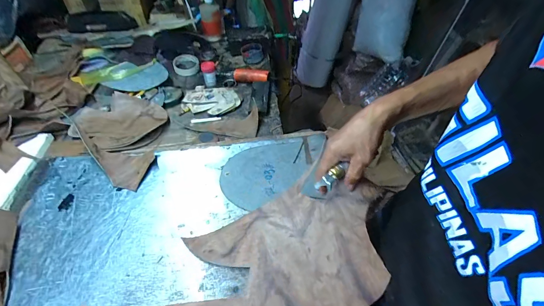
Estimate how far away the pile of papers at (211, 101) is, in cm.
81.1
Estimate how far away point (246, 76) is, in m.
0.886
